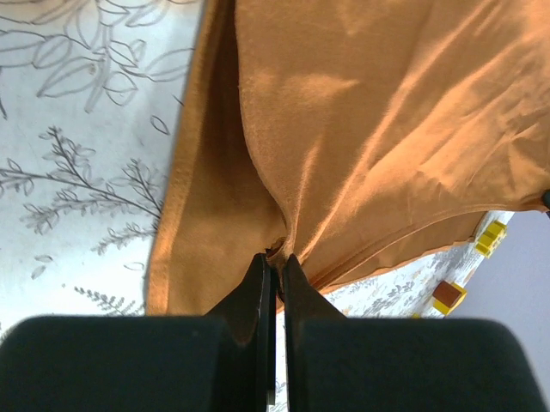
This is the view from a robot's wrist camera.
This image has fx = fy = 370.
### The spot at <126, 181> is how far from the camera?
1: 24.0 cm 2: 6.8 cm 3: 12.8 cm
3

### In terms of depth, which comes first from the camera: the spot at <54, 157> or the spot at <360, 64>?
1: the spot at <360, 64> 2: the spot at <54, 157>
2

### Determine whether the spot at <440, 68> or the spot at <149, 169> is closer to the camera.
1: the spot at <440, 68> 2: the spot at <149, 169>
2

